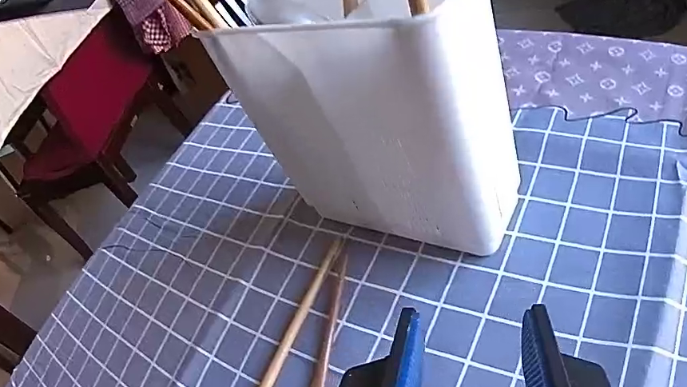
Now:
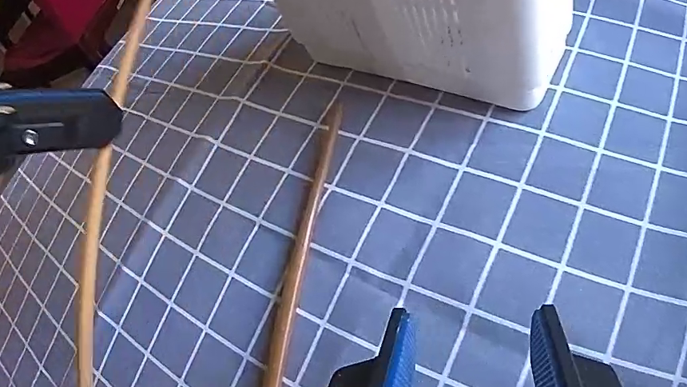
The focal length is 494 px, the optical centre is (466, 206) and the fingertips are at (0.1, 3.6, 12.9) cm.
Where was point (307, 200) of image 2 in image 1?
[324, 332]
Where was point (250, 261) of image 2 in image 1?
[283, 380]
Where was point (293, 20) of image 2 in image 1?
[303, 188]
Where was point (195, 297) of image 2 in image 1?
out of view
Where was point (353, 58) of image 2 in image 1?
[352, 217]
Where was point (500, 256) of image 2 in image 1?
[470, 370]
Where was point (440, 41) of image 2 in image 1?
[415, 212]
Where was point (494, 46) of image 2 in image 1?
[454, 216]
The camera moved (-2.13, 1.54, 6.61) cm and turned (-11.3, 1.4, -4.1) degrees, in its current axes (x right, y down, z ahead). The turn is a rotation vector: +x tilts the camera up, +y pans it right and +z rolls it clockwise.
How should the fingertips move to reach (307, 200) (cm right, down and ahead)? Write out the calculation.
In image 1: (324, 332)
Lens distortion: too large to triangulate
Depth by eye ≈ 21.2 cm
Right of the camera ≈ -7.1 cm
Down from the camera ≈ -0.3 cm
Offset = (right, down, depth) − fingertips = (-7.1, -0.3, 21.2) − (0.1, 3.6, 12.9) = (-7.2, -3.9, 8.3) cm
Between the fingers? no
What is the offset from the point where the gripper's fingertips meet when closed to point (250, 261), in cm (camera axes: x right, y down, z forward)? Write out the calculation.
In image 1: (283, 380)
Lens distortion: too large to triangulate
Depth by eye ≈ 20.1 cm
Right of the camera ≈ -9.5 cm
Down from the camera ≈ 2.4 cm
Offset = (right, down, depth) − fingertips = (-9.5, 2.4, 20.1) − (0.1, 3.6, 12.9) = (-9.6, -1.2, 7.2) cm
Between the fingers? no
